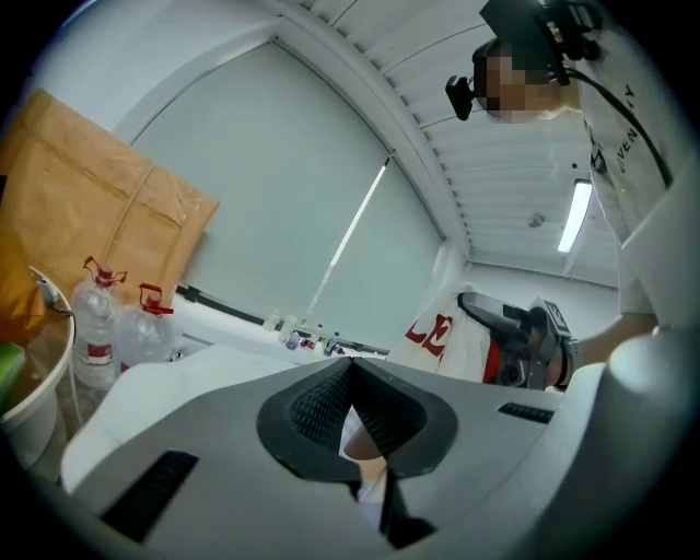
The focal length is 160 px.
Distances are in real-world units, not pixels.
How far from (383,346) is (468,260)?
9.329 feet

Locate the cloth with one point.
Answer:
(438,329)

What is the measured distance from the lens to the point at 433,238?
2648 mm

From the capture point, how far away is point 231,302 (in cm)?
102.5

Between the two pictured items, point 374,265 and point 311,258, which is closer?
point 311,258

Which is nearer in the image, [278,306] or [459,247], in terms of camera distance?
[278,306]

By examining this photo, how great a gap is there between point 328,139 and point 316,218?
2.536 ft

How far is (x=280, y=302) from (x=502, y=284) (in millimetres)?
4032

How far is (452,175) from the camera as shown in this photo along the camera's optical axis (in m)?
1.96

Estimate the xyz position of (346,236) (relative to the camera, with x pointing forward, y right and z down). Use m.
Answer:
(1.543, -0.046, -0.396)

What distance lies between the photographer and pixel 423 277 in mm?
2608

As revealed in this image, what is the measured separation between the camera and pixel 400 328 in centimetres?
242.9

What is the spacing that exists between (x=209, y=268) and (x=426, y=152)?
8.252ft

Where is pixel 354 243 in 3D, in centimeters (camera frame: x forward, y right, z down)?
(162.0, 3.9, -34.9)

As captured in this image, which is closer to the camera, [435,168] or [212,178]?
[212,178]

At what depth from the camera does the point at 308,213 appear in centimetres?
128.1

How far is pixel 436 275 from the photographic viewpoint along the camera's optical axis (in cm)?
271.9

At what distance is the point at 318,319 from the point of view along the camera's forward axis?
1503mm
